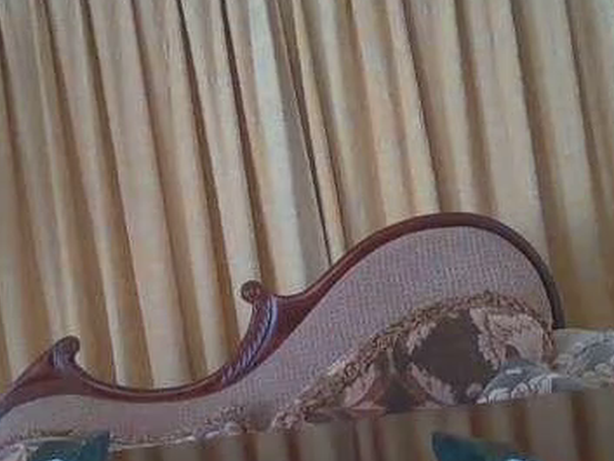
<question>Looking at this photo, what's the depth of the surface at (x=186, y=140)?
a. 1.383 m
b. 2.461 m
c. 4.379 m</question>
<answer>b. 2.461 m</answer>
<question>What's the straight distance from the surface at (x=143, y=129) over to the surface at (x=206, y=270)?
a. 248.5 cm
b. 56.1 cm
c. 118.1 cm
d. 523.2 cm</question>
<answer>b. 56.1 cm</answer>
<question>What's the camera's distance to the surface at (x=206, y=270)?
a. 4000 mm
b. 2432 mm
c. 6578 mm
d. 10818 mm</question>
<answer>b. 2432 mm</answer>
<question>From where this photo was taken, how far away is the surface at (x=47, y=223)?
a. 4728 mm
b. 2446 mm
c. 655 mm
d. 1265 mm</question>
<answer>b. 2446 mm</answer>
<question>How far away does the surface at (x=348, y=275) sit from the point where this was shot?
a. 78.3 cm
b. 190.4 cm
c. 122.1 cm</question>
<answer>b. 190.4 cm</answer>
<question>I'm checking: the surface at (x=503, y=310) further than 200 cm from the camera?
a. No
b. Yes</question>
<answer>a. No</answer>
